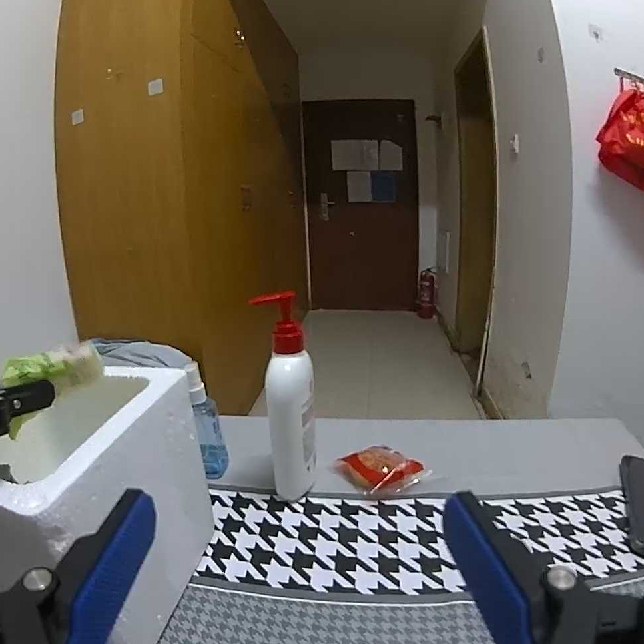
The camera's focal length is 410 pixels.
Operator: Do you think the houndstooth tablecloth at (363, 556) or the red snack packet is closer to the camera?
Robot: houndstooth tablecloth
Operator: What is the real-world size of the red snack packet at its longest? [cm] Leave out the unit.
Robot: 9.5
